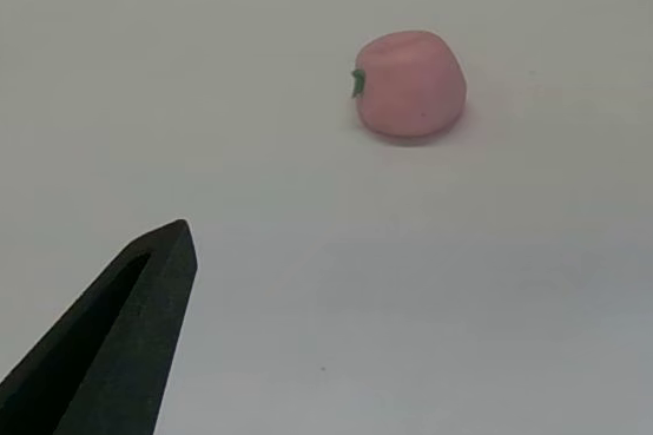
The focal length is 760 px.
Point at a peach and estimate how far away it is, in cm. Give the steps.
Position in the image: (408, 85)
Edges: (354, 87), (466, 87)
Span in the image = 466 - 354 = 112 px
Physical span: about 6.1 cm
Depth = focal length * physical span / span in the image = 760 * 6.1 / 112 = 41.4 cm
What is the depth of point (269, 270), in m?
0.347
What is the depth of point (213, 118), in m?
0.432
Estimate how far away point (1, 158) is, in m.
0.405
